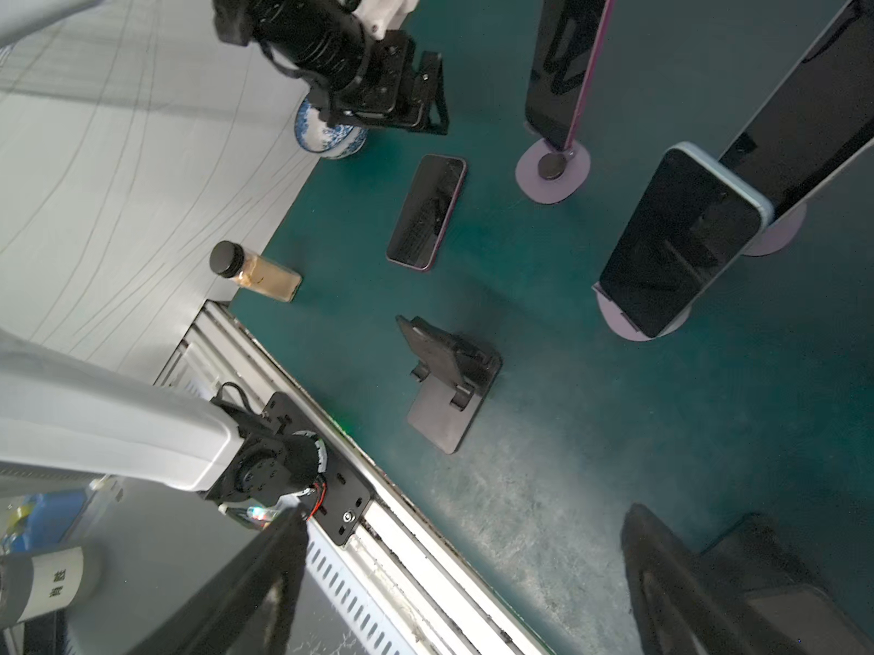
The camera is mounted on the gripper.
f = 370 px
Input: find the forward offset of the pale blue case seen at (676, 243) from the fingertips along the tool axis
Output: 18.7 cm.
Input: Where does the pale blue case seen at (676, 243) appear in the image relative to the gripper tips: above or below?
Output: Above.
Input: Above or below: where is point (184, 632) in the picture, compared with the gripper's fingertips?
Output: Below.
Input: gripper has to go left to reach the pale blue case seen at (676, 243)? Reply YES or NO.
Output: NO.
